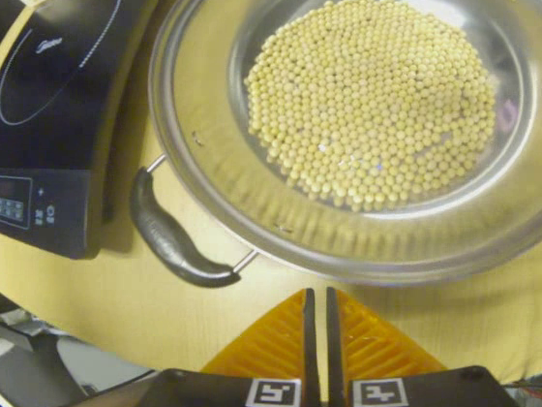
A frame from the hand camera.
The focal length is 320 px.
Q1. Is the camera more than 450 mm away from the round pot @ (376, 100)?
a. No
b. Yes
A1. a. No

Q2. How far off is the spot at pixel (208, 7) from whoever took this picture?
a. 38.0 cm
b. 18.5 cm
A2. b. 18.5 cm

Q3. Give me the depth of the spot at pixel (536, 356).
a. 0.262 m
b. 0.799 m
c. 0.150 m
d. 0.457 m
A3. c. 0.150 m

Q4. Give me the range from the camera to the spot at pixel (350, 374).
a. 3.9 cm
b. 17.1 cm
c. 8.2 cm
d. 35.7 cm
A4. c. 8.2 cm

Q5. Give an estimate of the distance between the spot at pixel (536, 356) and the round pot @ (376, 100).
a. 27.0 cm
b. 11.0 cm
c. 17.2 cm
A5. a. 27.0 cm

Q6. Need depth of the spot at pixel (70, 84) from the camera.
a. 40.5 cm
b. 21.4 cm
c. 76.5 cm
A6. b. 21.4 cm

